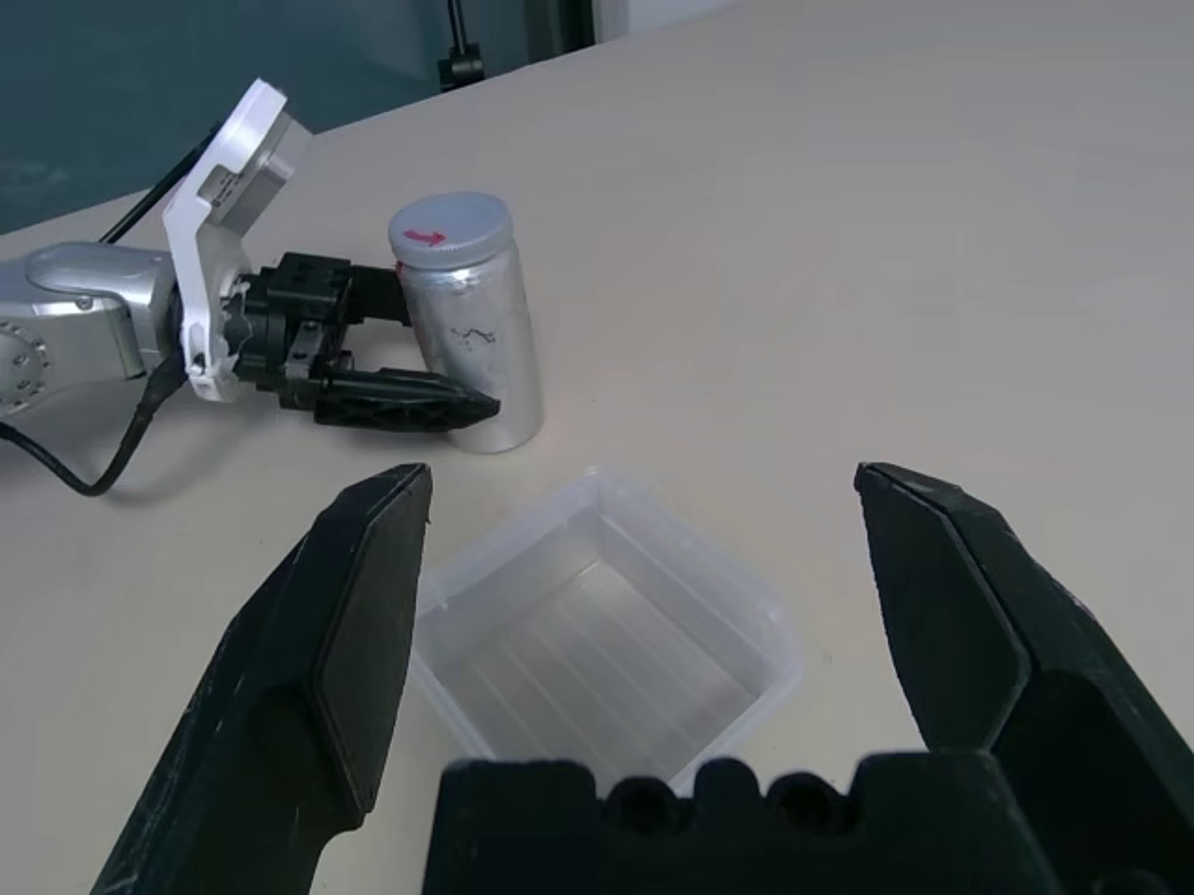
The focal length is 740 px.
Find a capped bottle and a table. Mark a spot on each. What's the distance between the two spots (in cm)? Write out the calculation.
Capped bottle: at (469, 321), depth ≈ 31.3 cm
Table: at (931, 224), depth ≈ 49.5 cm
Difference across the image ≈ 30.1 cm
Depth difference = 49.5 - 31.3 = 18.2 cm
Total distance = √(difference across the image² + depth difference²) = √(30.1² + 18.2²) = 35.2 cm
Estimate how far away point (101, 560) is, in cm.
35.2
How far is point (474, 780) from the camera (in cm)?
6.3
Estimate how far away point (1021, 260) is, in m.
0.455
